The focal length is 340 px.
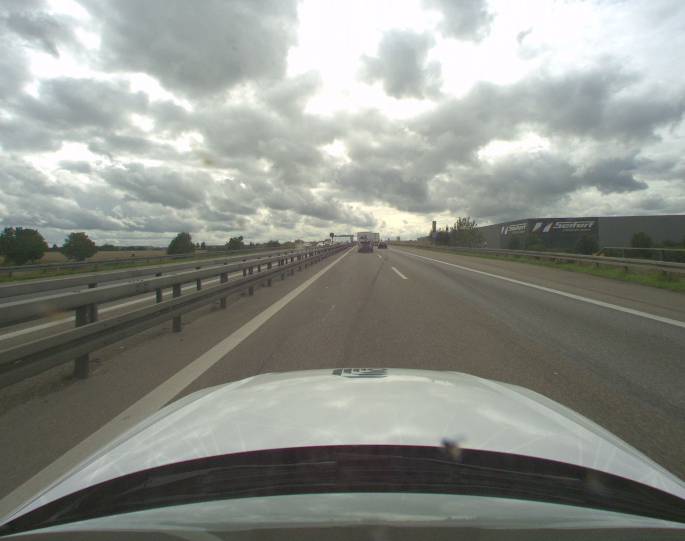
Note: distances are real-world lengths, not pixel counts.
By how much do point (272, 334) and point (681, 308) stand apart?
27.8 ft

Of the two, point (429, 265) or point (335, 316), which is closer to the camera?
point (335, 316)

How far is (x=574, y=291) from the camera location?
9.34 m

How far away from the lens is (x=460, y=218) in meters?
59.5

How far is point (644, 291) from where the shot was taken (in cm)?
922

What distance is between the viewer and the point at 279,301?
8.75 m

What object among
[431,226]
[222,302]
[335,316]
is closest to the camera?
[335,316]

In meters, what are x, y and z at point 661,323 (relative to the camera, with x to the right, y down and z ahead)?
(5.58, 0.92, 5.76)

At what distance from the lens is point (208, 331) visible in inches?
236

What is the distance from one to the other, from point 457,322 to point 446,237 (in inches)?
2374

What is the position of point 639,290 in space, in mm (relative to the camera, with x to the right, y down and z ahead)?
(8666, 564, 9564)

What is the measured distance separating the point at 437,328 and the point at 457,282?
21.0ft

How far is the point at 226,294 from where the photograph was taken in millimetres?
7453

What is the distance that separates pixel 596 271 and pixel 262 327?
48.5 feet

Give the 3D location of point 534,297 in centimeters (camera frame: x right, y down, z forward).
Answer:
(495, 68, 855)

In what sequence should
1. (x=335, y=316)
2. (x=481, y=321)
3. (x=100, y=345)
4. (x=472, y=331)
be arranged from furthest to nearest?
(x=335, y=316) > (x=481, y=321) > (x=472, y=331) > (x=100, y=345)

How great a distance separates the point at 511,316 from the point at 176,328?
624cm

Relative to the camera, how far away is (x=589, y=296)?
28.0 ft

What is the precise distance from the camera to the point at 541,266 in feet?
58.2

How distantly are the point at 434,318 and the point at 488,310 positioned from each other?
4.91 ft

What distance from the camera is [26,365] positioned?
10.3 feet

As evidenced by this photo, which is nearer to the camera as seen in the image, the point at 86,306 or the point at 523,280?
the point at 86,306
